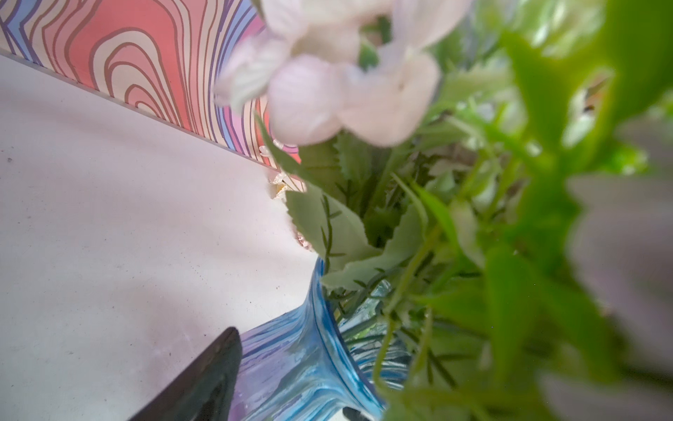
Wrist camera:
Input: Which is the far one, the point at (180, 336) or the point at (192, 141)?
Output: point at (192, 141)
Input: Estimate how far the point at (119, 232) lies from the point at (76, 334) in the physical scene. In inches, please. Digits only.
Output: 4
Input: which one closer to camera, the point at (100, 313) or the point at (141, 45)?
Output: point at (100, 313)
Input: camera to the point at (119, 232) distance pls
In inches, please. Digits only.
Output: 11
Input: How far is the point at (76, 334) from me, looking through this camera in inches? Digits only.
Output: 8
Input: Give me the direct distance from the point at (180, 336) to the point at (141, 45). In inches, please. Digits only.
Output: 16
